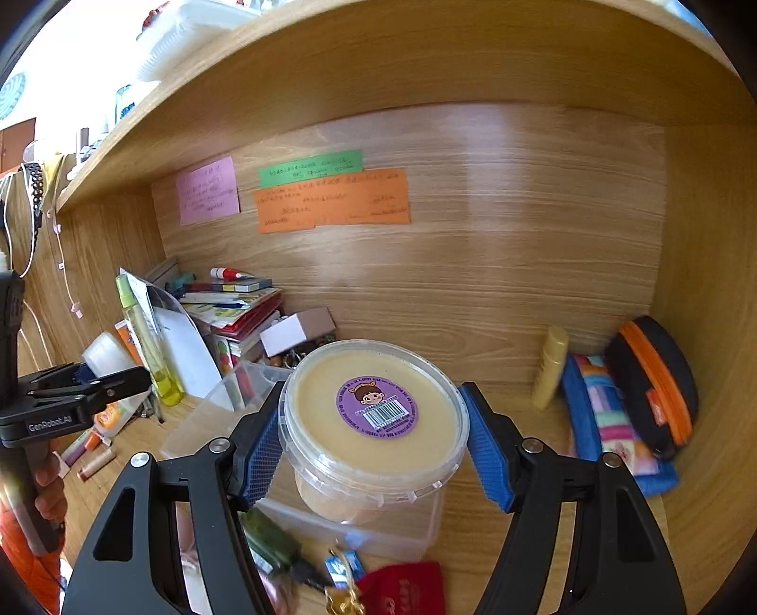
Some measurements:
Would the purple sticker at column 374, row 406 go between two walls 50 mm apart? yes
